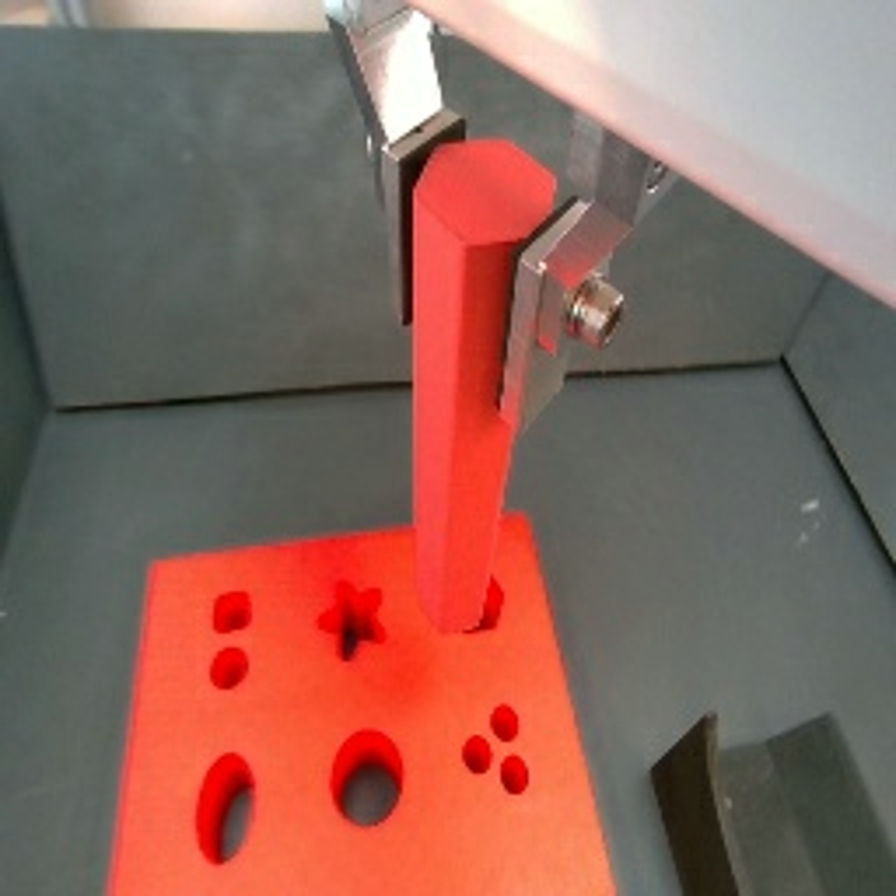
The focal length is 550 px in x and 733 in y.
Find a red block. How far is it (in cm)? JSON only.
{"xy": [278, 673], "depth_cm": 29.3}
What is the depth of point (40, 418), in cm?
41.5
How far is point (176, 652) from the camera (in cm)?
29.4
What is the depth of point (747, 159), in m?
0.066
